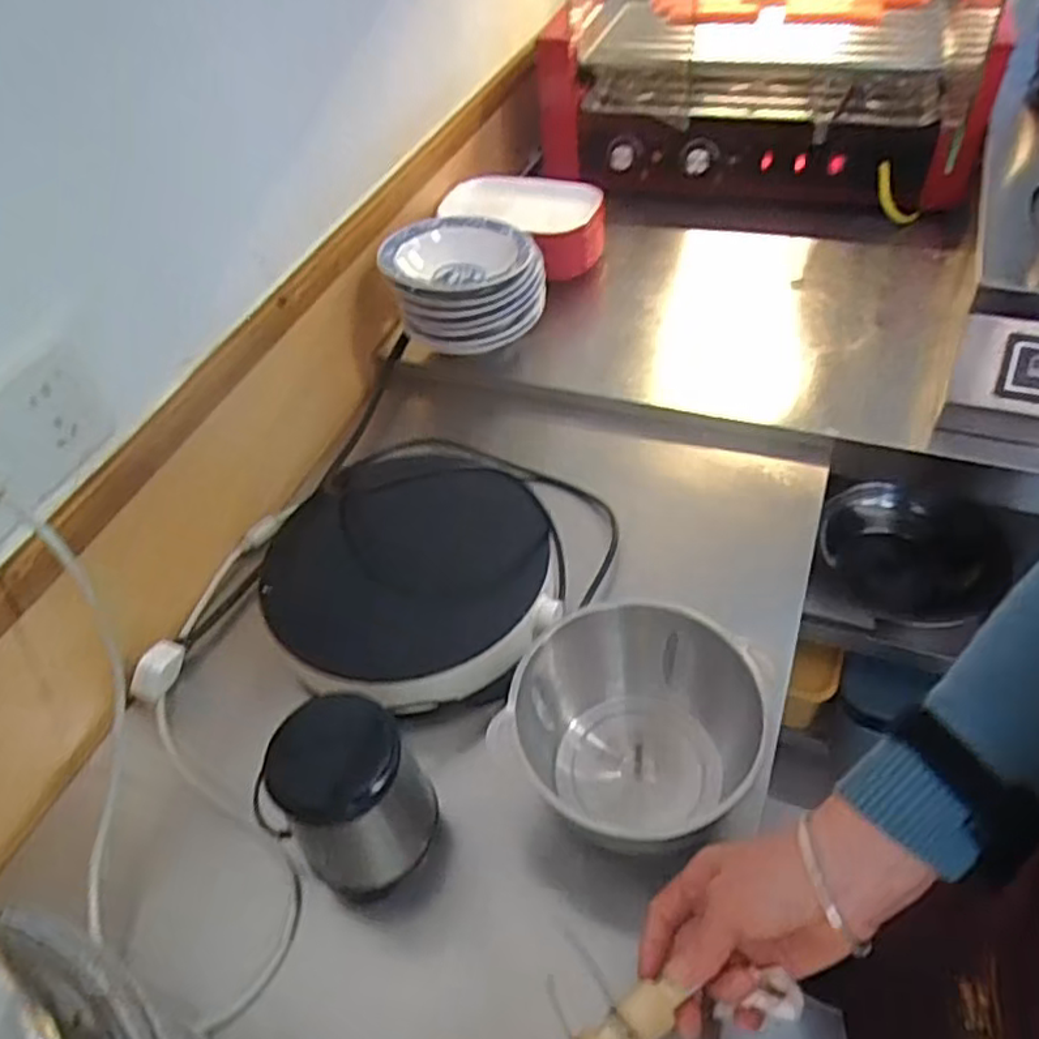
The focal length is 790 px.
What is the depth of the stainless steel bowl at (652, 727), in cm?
60.7
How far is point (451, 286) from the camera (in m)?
0.867
